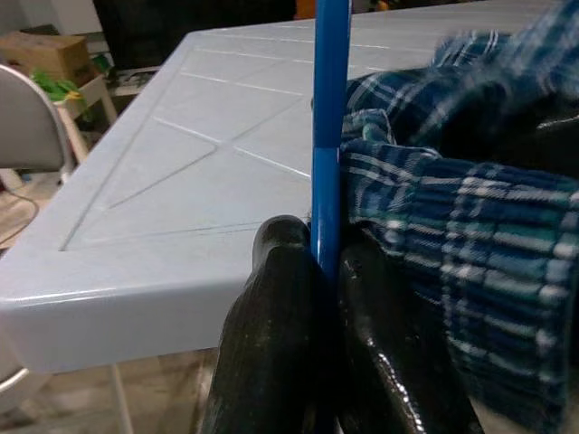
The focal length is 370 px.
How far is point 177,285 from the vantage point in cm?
15.3

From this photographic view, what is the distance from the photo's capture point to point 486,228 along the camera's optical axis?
7.1 cm

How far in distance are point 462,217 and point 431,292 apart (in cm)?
1.7

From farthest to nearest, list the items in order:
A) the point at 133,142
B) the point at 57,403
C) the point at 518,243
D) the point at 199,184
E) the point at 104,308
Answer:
1. the point at 57,403
2. the point at 133,142
3. the point at 199,184
4. the point at 104,308
5. the point at 518,243

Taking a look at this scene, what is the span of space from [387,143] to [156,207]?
0.150 metres

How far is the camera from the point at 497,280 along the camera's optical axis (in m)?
0.069

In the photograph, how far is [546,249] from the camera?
0.211 feet

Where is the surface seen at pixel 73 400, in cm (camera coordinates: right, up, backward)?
(-53.1, -43.7, -88.4)

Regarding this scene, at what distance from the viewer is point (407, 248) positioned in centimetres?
8.1

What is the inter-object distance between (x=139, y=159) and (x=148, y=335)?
14.7 cm

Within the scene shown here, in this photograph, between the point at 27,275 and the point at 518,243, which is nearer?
the point at 518,243

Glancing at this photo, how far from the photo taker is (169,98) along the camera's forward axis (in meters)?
0.384

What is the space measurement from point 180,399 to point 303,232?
0.926 m

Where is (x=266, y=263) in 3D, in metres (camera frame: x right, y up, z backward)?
(-0.006, -0.009, -0.075)

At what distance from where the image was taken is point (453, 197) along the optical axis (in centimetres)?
7.7

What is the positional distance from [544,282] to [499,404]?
0.103 ft

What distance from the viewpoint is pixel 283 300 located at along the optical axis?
6.3 centimetres

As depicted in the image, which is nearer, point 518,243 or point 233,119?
point 518,243

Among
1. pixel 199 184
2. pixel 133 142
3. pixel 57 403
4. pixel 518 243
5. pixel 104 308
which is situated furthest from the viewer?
pixel 57 403

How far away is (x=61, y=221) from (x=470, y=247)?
21.1 centimetres

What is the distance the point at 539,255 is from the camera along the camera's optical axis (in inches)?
2.55

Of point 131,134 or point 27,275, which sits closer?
point 27,275

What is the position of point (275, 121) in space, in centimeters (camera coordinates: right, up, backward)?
(-1.5, 8.0, -30.0)
